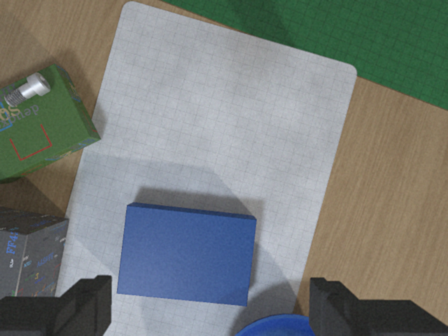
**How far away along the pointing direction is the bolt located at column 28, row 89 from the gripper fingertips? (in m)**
around 0.159 meters

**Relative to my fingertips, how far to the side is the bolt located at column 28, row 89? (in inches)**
6.3 inches to the left

